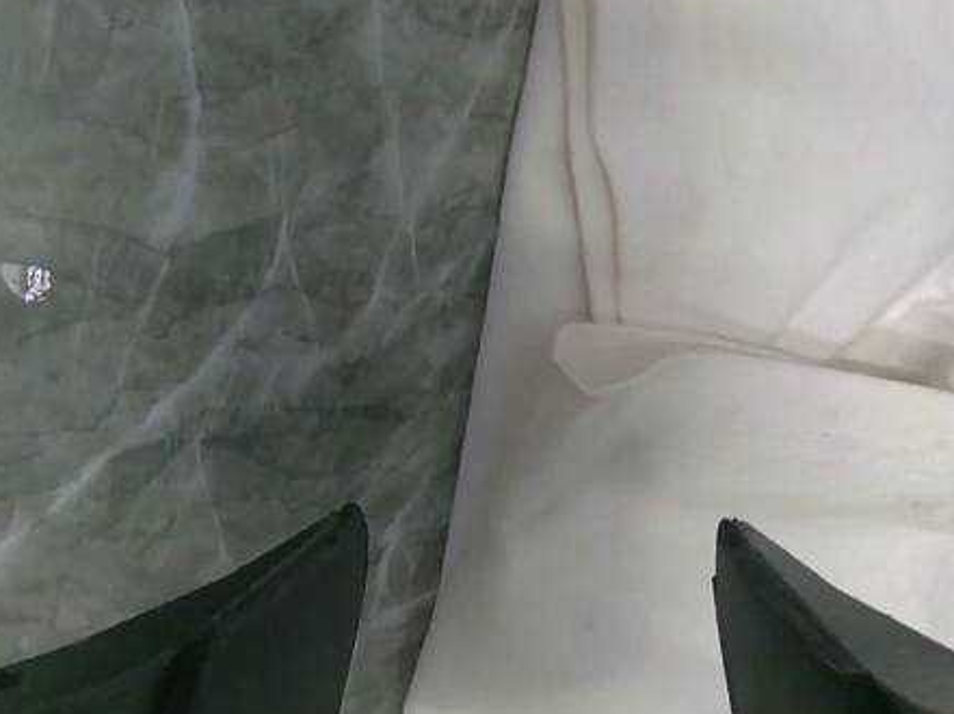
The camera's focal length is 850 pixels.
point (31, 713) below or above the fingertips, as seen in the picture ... Below
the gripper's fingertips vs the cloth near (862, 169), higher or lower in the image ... Lower
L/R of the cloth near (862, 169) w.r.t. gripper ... Right
